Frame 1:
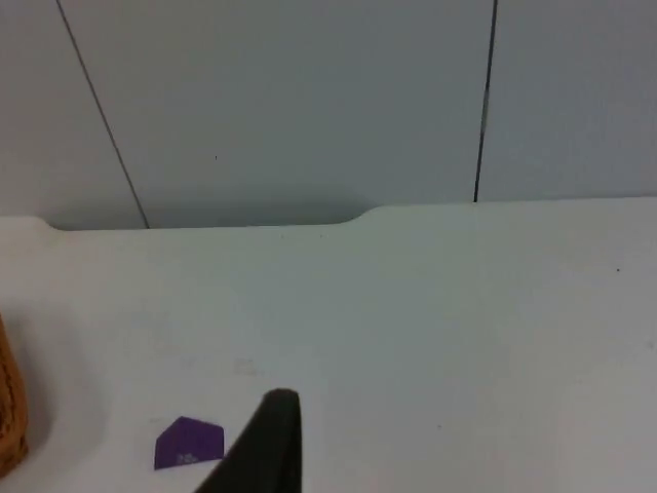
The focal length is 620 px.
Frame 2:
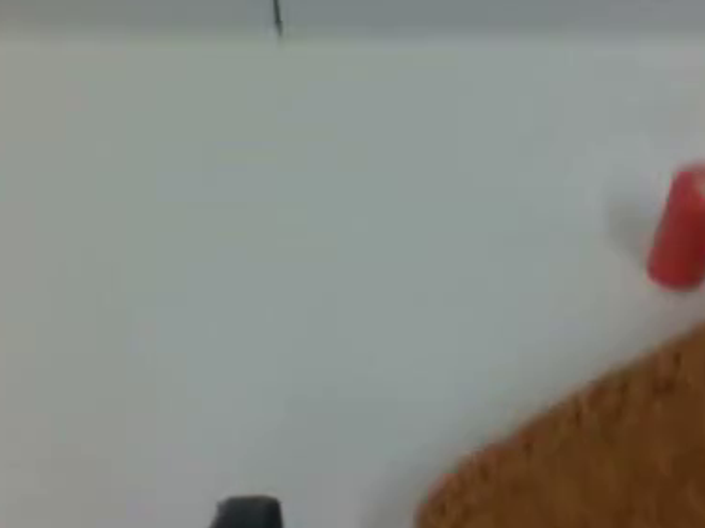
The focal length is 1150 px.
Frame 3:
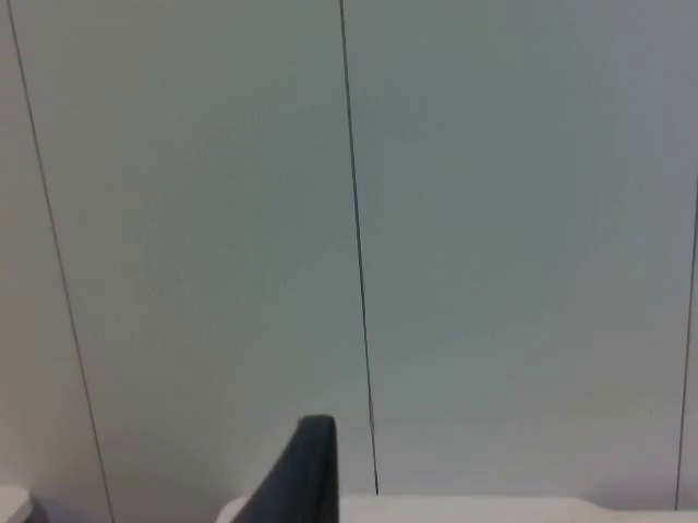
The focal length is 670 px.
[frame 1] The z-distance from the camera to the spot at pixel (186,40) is 61 cm.
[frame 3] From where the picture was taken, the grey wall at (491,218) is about 81 cm away.
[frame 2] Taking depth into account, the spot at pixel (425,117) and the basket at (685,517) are 27 cm apart.
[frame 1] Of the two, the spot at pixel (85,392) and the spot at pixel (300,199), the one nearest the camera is the spot at pixel (85,392).
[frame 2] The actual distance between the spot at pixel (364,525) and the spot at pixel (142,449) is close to 10 cm.
